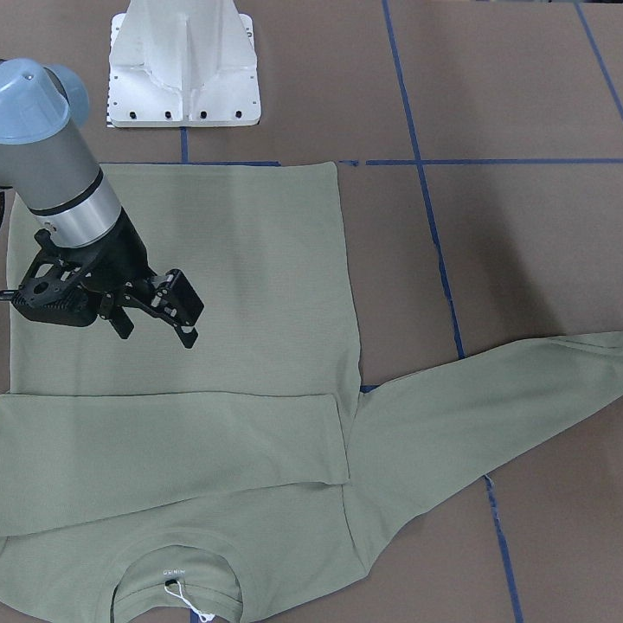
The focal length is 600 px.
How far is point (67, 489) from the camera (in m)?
0.773
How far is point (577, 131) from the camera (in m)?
1.069
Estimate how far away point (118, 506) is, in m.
0.759
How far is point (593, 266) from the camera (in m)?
0.957
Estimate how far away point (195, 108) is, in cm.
102.4
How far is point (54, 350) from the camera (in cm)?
85.0
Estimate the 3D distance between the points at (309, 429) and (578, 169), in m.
0.674
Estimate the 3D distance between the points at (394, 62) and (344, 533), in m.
0.850
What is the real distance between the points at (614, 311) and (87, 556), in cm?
84.5
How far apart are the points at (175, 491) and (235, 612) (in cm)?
16.0
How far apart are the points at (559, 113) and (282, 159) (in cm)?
52.5
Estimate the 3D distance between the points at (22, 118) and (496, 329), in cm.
72.9
